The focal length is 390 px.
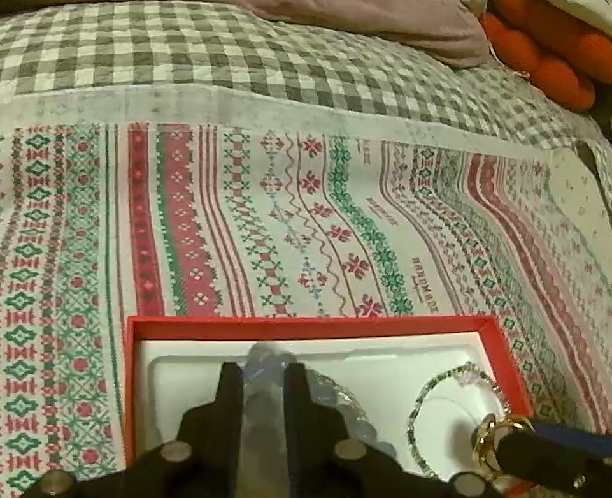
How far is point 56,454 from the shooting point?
12.3cm

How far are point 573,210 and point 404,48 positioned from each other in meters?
0.340

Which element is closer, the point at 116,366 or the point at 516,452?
the point at 516,452

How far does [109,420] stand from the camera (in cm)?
14.5

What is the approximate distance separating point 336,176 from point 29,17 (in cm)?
36.4

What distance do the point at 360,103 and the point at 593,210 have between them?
1.226 ft

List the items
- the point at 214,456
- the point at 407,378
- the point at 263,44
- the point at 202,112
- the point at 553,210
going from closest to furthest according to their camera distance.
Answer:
the point at 214,456 < the point at 407,378 < the point at 202,112 < the point at 263,44 < the point at 553,210

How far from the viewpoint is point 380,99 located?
36.5 centimetres

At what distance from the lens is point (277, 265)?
228mm

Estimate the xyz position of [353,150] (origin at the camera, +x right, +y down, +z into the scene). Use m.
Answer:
(0.039, -0.078, 0.304)

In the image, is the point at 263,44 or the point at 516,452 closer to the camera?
the point at 516,452

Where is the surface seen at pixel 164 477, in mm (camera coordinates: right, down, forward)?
(-27, 45, 64)

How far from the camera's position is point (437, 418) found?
0.541ft

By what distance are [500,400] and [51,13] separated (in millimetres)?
506

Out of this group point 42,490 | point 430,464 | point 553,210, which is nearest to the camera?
point 42,490

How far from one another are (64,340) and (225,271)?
94mm

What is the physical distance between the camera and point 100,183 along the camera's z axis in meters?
0.228

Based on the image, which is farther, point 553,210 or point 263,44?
point 553,210

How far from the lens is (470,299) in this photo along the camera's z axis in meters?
0.265

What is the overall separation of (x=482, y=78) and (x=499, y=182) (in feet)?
1.164

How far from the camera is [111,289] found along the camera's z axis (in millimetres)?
181

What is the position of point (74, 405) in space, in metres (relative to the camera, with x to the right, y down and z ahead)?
(-0.102, 0.068, 0.141)

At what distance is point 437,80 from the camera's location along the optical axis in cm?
45.2
